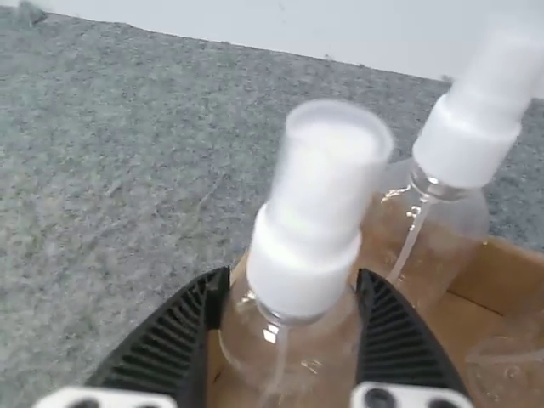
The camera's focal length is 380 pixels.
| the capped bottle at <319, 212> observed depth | 6.9 cm. |
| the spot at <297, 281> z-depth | 8.0 cm. |
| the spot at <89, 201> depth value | 24.9 cm. |
